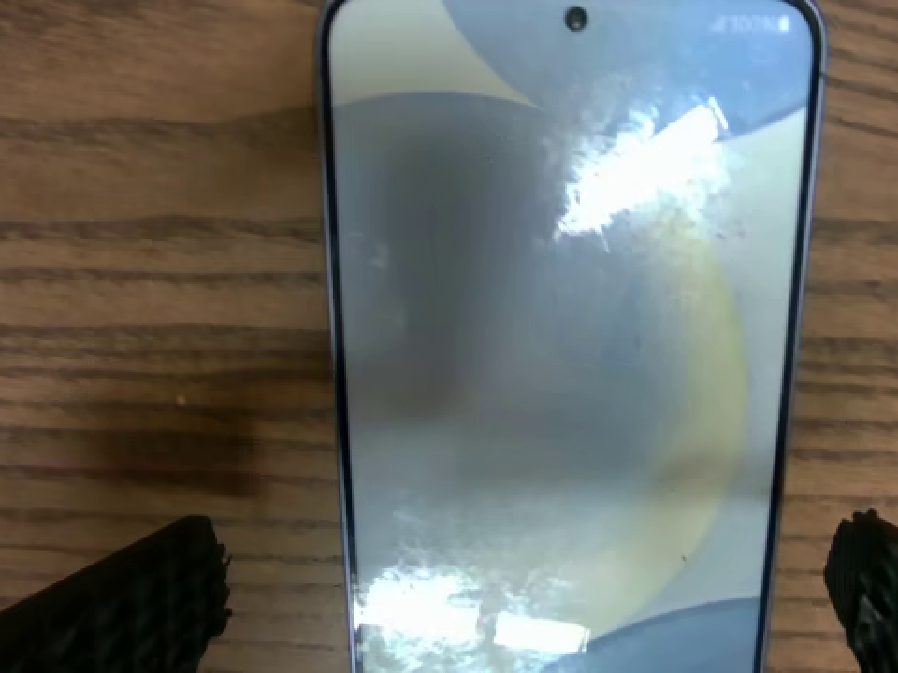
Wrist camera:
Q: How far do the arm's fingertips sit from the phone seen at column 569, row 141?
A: 6.4 cm
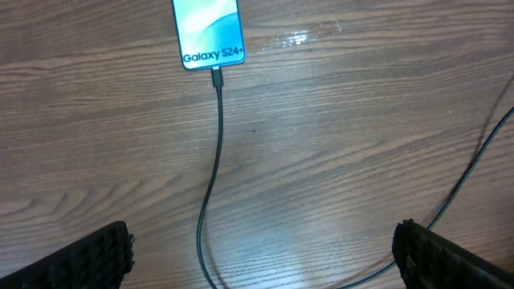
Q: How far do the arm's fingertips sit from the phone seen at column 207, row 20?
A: 27.5 cm
